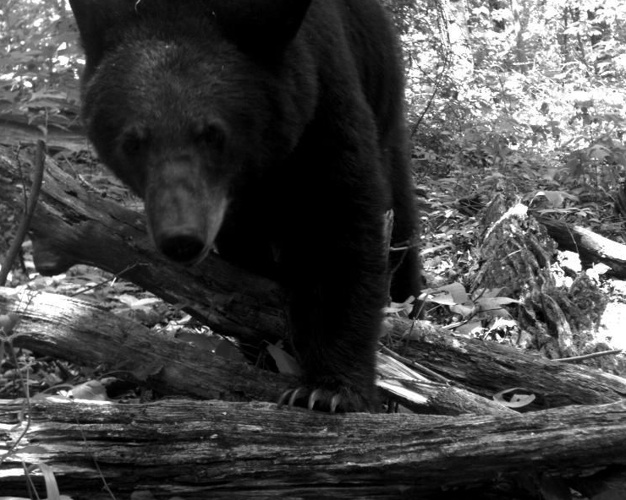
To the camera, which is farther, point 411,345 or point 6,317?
point 411,345

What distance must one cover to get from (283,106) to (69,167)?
2.66 meters

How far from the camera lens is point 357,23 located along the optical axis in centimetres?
525

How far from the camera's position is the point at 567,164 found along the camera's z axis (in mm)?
7573

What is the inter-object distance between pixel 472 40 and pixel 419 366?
614cm

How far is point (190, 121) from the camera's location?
147 inches

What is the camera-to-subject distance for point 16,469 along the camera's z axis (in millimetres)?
3181

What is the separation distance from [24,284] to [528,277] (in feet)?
9.96

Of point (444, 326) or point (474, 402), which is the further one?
point (444, 326)

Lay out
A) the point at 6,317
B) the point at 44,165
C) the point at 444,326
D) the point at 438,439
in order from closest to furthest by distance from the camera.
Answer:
the point at 438,439 → the point at 6,317 → the point at 44,165 → the point at 444,326

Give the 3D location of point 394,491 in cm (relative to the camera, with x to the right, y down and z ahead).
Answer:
(29, 86, 303)

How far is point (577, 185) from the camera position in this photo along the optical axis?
7527mm

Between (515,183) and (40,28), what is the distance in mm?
5294

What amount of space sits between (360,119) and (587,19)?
1071 cm

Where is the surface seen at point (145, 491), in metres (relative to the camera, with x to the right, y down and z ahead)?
(-0.62, 0.90, 3.25)

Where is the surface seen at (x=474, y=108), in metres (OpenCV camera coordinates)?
(1.70, -1.48, 9.03)

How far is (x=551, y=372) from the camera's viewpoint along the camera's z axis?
155 inches

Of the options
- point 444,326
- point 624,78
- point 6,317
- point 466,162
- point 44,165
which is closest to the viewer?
point 6,317

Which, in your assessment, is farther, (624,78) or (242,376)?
(624,78)

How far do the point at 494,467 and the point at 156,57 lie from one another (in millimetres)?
2251

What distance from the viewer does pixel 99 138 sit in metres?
4.17

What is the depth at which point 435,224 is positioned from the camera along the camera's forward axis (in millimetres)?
7389

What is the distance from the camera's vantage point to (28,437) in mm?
3278
